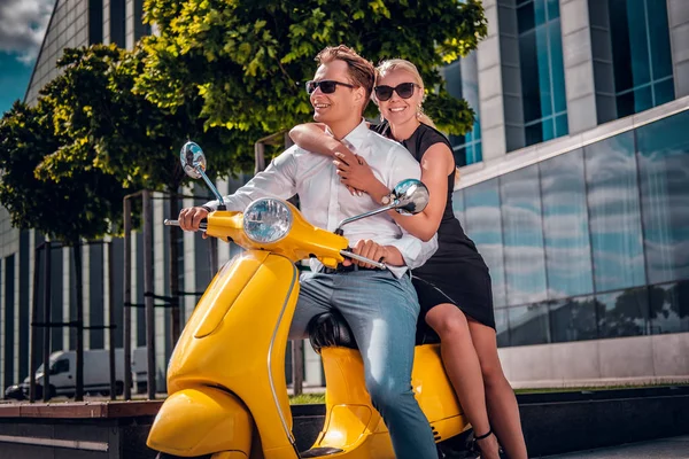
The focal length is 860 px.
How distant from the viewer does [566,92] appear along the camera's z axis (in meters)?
20.8

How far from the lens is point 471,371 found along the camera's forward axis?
3639 millimetres

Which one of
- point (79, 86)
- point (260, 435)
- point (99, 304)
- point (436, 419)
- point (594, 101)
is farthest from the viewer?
point (99, 304)

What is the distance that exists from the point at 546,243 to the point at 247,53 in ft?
48.9

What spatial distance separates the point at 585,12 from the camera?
20.4 meters

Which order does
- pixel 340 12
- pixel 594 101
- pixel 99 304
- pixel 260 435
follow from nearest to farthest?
pixel 260 435 → pixel 340 12 → pixel 594 101 → pixel 99 304

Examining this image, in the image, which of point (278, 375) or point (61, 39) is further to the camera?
point (61, 39)

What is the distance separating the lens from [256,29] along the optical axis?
816 centimetres

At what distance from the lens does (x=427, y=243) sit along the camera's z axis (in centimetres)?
347

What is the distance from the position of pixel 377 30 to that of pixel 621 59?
1336 centimetres

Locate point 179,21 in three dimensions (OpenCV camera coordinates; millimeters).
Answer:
(-1720, -2176, 9023)

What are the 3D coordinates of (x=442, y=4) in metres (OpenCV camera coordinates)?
(0.97, -2.22, 8.51)

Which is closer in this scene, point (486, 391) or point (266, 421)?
point (266, 421)

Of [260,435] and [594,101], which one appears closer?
[260,435]

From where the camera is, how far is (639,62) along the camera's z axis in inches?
778

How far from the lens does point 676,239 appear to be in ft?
60.6

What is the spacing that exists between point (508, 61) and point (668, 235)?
6.68m

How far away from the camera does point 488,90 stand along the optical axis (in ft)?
74.9

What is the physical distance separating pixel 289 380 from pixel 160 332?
382 inches

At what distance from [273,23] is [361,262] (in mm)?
5740

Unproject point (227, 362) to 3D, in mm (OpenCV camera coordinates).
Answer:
(-378, 430, 2803)

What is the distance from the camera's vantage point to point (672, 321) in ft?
59.9

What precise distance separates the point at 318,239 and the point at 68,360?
29.3 metres
